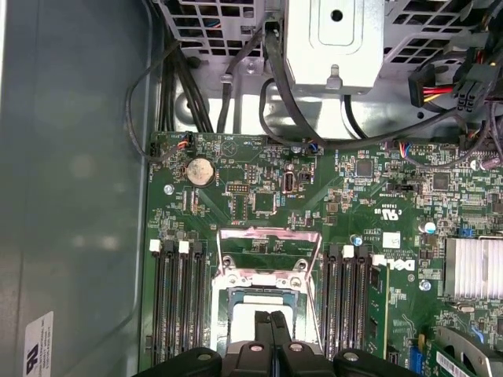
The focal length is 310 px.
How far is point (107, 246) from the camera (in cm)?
18.1
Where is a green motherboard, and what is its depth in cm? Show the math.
Pixel: (320, 236)
Opposite edges: (145, 251), (445, 257)
Apparent size = √((445 − 145)² + (257 − 251)²) = 300 px
Physical size ≈ 22.5 cm
Distance from the camera = focal length × physical size ÷ apparent size = 310 × 22.5 ÷ 300 = 23.2 cm
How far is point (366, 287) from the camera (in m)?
0.23
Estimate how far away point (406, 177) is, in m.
0.23
